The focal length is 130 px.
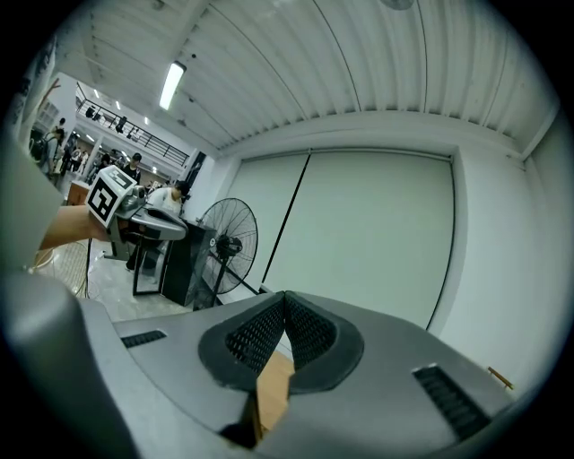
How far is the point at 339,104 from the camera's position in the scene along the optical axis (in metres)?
1.206

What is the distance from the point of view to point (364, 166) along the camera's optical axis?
1323 millimetres

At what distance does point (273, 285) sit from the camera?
5.015 feet

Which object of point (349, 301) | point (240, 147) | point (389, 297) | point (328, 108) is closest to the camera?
point (389, 297)

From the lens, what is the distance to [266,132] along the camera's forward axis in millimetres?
2086

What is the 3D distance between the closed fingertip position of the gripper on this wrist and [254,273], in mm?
1777

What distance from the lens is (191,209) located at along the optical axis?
10.856 feet

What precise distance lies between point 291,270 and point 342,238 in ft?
2.091

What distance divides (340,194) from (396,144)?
86.9 cm

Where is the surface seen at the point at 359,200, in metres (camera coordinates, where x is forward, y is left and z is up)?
(1.276, -0.737, 0.272)

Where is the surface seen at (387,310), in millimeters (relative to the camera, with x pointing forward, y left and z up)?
(882, -843, -706)

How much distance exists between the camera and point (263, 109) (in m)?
1.631

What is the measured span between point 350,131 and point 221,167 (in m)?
2.870

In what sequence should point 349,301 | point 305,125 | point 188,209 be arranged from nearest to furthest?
point 349,301 → point 305,125 → point 188,209

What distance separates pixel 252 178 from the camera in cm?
236.1

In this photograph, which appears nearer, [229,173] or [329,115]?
[329,115]

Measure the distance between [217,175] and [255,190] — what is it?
1.456m

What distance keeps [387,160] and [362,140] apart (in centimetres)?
36.1

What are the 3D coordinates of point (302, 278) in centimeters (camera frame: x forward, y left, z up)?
(137.3, -16.6, -54.2)

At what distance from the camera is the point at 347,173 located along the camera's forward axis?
55.77 inches

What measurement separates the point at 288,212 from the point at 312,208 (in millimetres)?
329

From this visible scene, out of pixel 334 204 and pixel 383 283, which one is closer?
pixel 383 283

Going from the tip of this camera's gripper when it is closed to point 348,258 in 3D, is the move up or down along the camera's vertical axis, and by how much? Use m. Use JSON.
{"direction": "down", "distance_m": 0.244}

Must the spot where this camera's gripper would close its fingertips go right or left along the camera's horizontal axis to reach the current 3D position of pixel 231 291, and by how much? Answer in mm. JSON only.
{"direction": "left", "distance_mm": 753}

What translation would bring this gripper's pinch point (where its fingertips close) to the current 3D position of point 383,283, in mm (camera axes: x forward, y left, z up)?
(861, -831, -433)

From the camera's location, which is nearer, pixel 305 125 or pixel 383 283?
pixel 383 283

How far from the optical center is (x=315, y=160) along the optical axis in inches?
67.39
